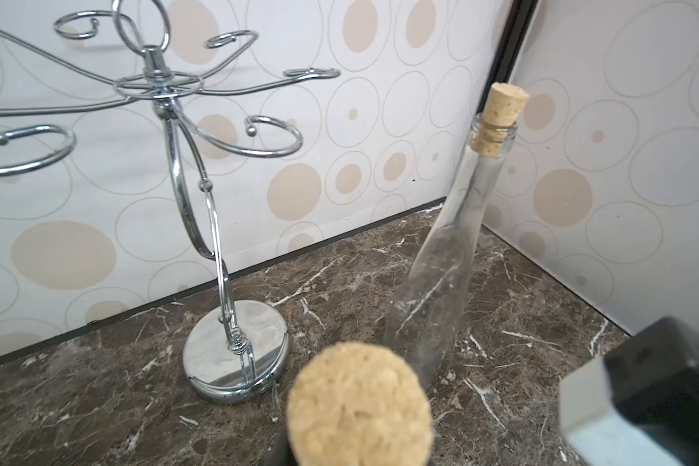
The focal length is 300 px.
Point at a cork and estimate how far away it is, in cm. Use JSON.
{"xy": [359, 416], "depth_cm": 6.5}
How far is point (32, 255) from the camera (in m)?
0.384
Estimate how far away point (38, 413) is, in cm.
36.1
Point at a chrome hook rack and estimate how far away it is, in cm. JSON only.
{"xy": [215, 365], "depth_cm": 39.1}
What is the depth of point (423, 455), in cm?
6.3
